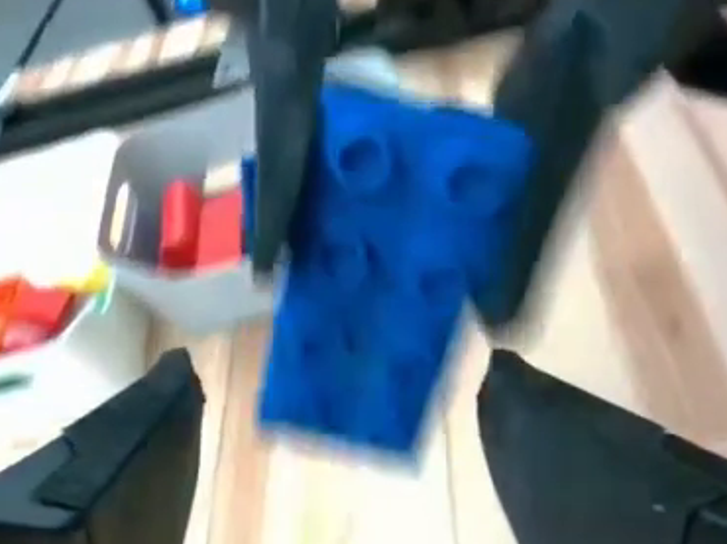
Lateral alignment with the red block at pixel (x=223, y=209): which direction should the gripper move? left
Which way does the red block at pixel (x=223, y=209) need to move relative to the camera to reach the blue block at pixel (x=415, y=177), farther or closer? closer
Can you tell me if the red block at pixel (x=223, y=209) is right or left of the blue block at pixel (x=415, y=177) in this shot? left
